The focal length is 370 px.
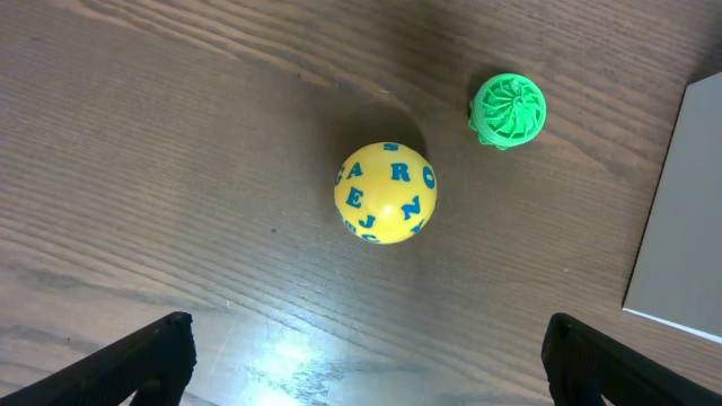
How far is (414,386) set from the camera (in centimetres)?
26.8

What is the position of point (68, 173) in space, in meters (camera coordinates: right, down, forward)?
(-0.219, -0.023, 0.268)

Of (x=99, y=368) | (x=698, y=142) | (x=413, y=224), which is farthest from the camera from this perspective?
(x=698, y=142)

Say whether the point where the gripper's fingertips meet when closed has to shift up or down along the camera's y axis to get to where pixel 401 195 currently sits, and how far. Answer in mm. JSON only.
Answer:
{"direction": "up", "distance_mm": 38}

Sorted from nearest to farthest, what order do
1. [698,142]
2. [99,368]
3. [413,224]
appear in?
[99,368] < [413,224] < [698,142]

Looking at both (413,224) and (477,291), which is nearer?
(413,224)

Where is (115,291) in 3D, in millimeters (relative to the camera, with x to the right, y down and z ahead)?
(-181, 64, 264)

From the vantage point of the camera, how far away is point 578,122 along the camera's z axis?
28.6 centimetres

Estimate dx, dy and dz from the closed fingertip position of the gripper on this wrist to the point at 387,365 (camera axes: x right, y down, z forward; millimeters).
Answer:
(18, 86, 173)

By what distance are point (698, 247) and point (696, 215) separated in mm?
23

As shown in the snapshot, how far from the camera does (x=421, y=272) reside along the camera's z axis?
0.898ft

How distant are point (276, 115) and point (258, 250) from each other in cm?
10.2

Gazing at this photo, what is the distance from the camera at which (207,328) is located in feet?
0.870

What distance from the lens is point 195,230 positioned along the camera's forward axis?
0.269 m

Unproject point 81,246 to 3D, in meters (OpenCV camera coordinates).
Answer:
(-0.207, 0.031, 0.265)

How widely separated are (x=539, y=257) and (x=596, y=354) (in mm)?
218

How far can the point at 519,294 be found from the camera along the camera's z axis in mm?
276

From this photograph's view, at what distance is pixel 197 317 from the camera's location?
0.265 meters

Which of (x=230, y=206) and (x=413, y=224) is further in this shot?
(x=230, y=206)

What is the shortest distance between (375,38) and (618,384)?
0.891ft

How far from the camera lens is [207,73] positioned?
27.7 cm

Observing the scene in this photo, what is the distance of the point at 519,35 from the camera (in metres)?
0.288

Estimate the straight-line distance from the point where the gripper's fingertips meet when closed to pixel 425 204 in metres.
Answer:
0.136

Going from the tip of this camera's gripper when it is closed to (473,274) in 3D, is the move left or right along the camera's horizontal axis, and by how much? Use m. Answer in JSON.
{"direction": "right", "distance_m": 0.083}

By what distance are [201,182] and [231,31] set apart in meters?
0.119

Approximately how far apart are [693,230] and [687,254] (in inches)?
0.66
